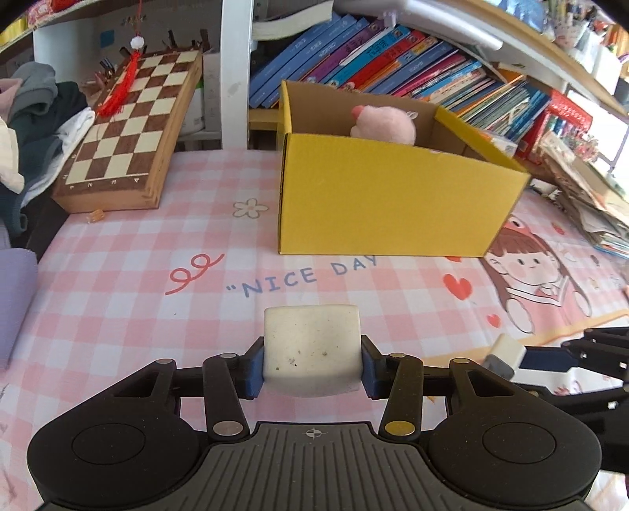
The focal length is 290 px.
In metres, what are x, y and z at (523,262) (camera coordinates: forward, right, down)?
(0.315, 0.272, -0.012)

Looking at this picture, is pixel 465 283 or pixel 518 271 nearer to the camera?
pixel 465 283

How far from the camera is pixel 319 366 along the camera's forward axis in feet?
0.418

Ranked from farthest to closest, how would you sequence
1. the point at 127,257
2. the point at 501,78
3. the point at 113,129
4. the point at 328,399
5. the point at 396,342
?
the point at 501,78 → the point at 113,129 → the point at 127,257 → the point at 396,342 → the point at 328,399

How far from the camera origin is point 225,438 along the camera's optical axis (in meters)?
0.056

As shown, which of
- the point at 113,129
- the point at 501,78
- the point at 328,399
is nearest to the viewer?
the point at 328,399

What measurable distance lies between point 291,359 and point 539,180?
2.277ft

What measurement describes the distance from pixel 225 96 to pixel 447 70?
1.253ft

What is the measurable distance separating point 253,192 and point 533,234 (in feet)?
1.395

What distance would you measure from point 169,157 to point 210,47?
0.316 metres

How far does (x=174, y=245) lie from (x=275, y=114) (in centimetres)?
29.8

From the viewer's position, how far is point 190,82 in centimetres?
32.7

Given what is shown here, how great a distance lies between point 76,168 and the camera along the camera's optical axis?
24.8 centimetres

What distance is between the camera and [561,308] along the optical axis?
10.51 inches

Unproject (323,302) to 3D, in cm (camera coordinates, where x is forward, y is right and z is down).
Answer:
(23.7, 0.6, 2.5)

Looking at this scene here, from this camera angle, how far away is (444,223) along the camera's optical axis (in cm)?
25.6

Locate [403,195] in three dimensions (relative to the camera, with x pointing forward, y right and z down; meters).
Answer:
(0.228, 0.072, -0.062)

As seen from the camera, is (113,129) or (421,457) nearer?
(421,457)

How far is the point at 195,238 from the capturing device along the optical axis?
10.65 inches

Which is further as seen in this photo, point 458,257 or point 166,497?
point 458,257

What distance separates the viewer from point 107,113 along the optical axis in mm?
272

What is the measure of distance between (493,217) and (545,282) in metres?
0.141

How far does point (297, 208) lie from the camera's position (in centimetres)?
23.0
